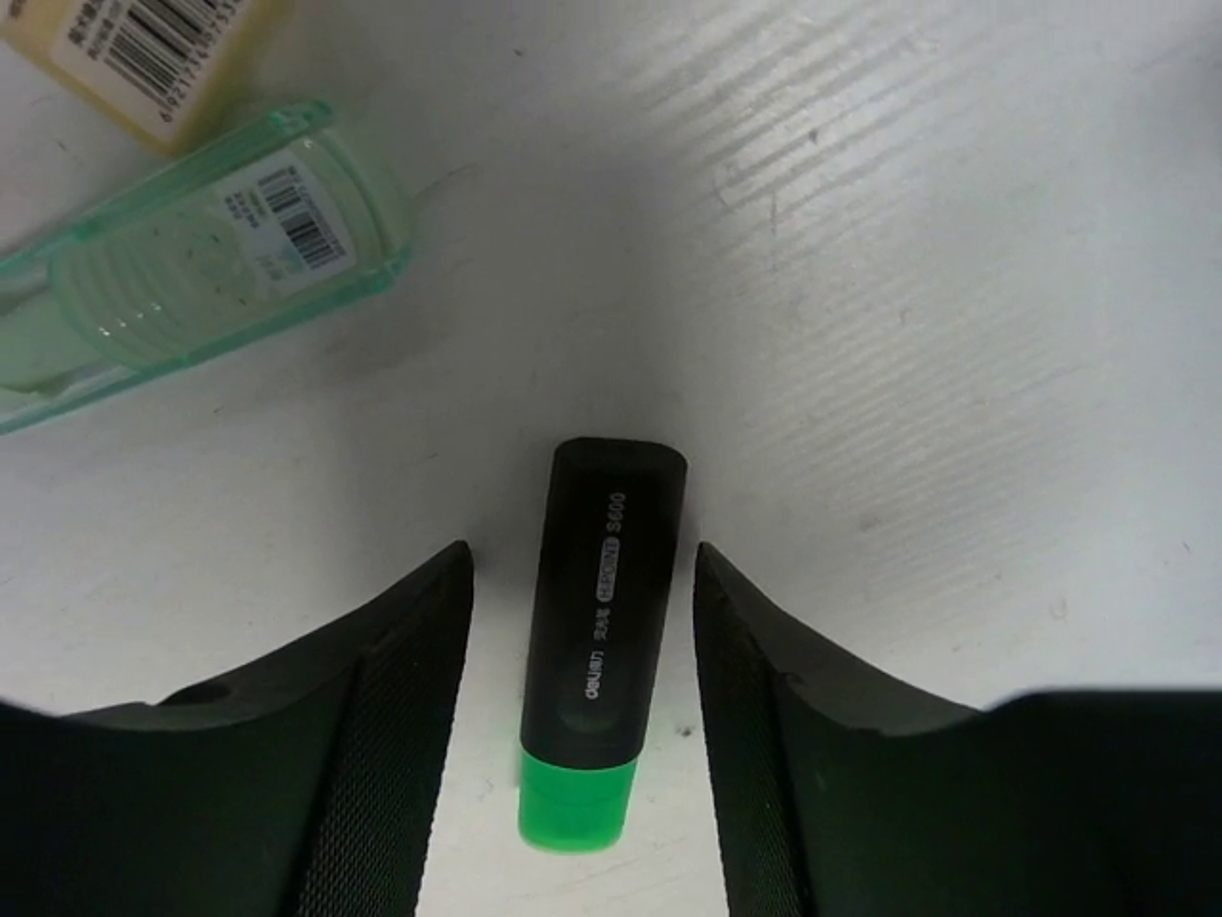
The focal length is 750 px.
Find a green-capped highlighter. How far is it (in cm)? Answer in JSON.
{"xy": [617, 488], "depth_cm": 13.2}
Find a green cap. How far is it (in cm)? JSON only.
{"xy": [569, 810], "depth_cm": 16.8}
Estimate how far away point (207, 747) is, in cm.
5.2
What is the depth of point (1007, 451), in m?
0.143
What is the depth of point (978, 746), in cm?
3.8
